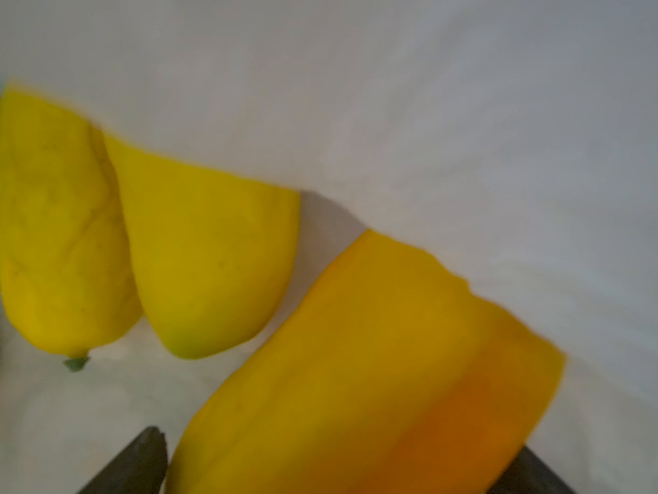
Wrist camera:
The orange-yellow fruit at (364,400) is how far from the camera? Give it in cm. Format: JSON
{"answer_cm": 7.1}

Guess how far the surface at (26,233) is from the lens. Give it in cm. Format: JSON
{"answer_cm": 9.6}

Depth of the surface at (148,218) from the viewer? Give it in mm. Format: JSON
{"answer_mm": 95}

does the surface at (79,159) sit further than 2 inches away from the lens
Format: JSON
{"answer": true}

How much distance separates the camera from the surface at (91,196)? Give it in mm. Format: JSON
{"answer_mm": 102}

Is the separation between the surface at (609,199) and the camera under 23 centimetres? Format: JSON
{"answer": true}

